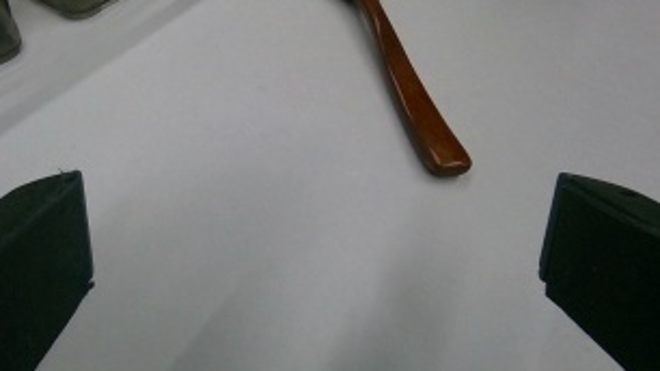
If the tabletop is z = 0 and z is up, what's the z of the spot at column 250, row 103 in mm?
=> 0 millimetres
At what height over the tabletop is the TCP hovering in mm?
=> 40 millimetres
